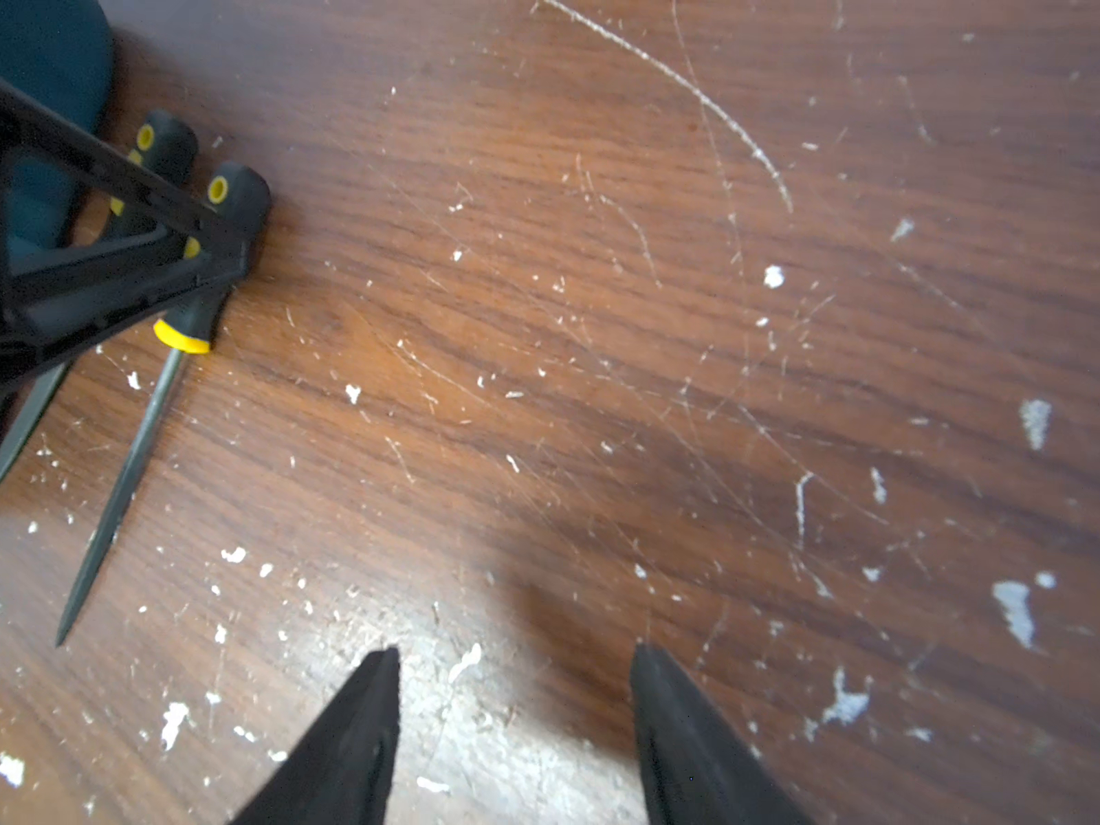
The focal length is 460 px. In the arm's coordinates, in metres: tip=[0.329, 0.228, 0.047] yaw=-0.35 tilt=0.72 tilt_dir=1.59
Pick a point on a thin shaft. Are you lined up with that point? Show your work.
Thin shaft: at (138, 456)
Spot straight below the gripper: (544, 644)
Gap right in the picture ≈ -0.155 m
Gap up in the picture ≈ 0.051 m
Picture right, in the arm's axes = (cos(yaw), sin(yaw)) = (cos(-0.35), sin(-0.35)) = (0.939, -0.343)
Picture up, in the arm's axes = (-sin(yaw), cos(yaw)) = (0.343, 0.939)
Move = gap right × picture right + gap up × picture up = -0.155 × (0.939, -0.343) + 0.051 × (0.343, 0.939) = (-0.128, 0.101) m
Goal = tip + move = (0.329, 0.228) + (-0.128, 0.101) = (0.201, 0.329) m
Distance to move = √((-0.128)² + 0.101²) = 0.163 m
Lined up (within 0.02 m)? 0.163 ≥ 0.02, so no
